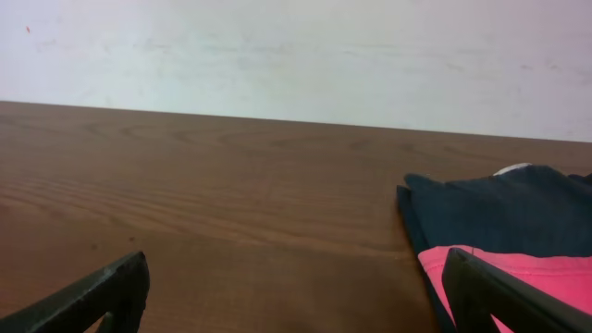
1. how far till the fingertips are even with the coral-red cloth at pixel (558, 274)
roughly 128mm
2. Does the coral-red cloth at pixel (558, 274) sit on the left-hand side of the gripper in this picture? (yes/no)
no
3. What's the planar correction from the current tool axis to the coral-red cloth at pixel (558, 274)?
right by 232mm / down by 124mm
